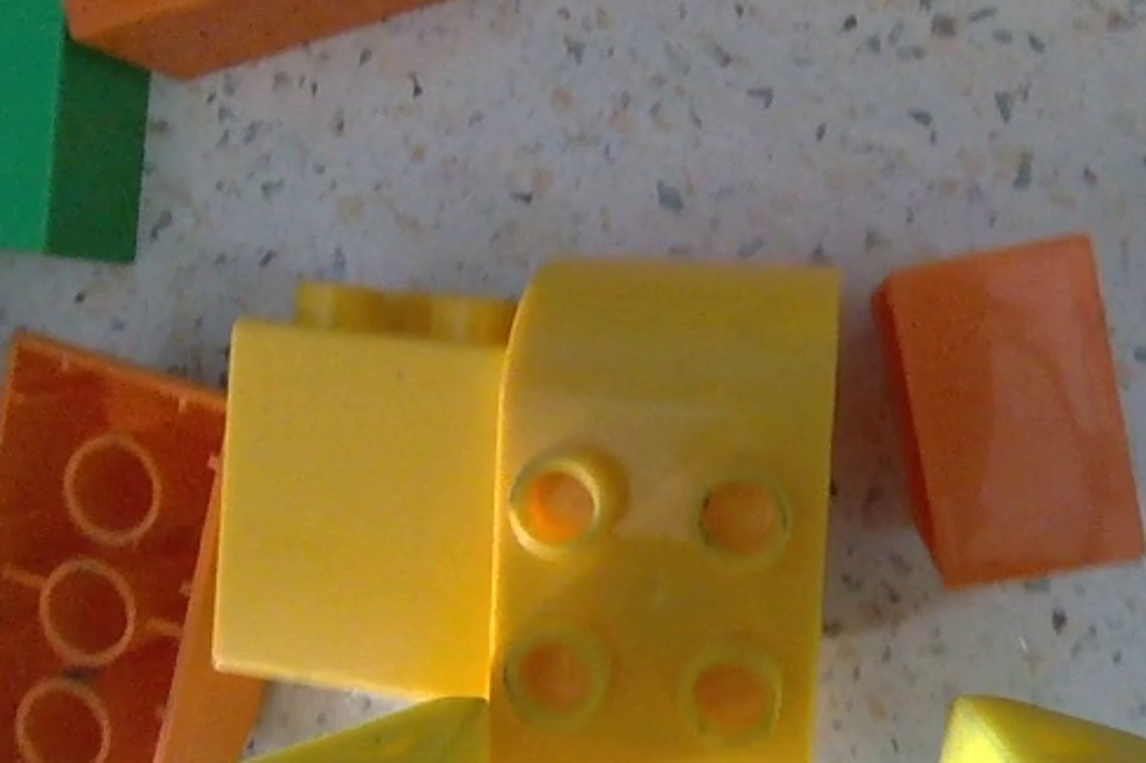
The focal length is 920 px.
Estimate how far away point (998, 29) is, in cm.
11.5
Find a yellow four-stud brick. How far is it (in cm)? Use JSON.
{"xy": [664, 580], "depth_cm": 8.3}
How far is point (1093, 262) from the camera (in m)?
0.086
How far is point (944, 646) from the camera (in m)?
0.120
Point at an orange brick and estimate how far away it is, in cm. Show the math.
Pixel: (1010, 443)
Endpoints: (978, 252), (1037, 576)
Size in the image = √((1037 − 978)² + (576 − 252)²) = 329 px
True size ≈ 3.1 cm
Distance = focal length × true size / size in the image = 920 × 3.1 / 329 = 8.7 cm
